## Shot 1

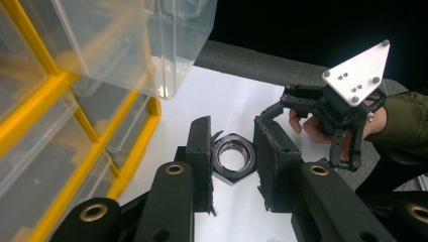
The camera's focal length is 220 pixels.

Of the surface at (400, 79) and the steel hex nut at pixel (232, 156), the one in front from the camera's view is the steel hex nut at pixel (232, 156).
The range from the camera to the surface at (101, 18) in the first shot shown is 12.2 cm.
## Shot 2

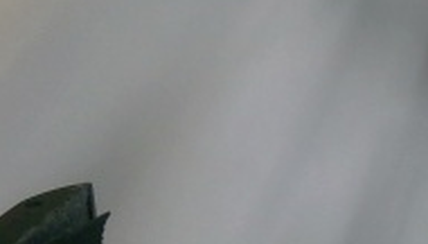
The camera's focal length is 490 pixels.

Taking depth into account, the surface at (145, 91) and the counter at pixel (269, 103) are 5.0 cm apart.
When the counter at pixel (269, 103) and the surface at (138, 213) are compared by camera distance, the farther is the counter at pixel (269, 103).
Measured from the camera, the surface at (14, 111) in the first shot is 14.1 cm away.
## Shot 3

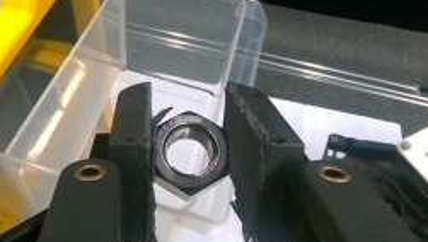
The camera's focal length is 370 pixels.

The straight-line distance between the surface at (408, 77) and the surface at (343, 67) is 25.3 cm.
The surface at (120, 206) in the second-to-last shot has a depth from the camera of 17.8 cm.
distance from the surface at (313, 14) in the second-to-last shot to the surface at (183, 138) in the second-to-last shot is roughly 9.2 cm
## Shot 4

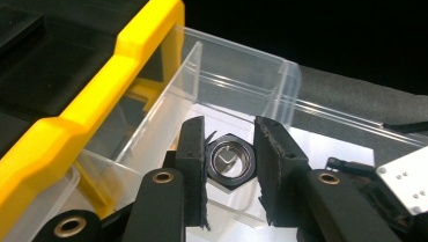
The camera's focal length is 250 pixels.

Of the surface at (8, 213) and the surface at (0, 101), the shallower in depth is the surface at (8, 213).
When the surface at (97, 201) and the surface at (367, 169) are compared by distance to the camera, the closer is the surface at (97, 201).
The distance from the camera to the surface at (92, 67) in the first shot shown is 15.5 cm.
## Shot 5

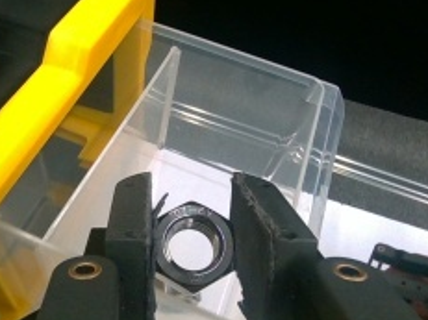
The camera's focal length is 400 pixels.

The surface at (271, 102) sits 19.5 cm from the camera.
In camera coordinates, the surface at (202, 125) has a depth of 21.9 cm.
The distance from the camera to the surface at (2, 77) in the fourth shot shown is 13.0 cm.
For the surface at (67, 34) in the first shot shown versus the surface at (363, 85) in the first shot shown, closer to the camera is the surface at (67, 34) in the first shot shown.
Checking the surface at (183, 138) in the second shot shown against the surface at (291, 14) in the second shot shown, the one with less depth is the surface at (183, 138) in the second shot shown.
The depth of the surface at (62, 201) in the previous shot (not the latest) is 11.6 cm.
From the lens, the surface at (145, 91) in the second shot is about 20.8 cm away.
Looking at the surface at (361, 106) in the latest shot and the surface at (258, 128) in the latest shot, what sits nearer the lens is the surface at (258, 128) in the latest shot.
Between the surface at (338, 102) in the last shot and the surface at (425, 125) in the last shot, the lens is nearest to the surface at (338, 102) in the last shot.
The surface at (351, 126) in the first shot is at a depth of 28.4 cm.
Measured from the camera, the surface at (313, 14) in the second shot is 23.4 cm away.
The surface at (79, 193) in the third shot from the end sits 6.2 cm from the camera.
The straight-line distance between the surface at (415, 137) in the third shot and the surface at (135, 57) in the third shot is 21.8 cm.
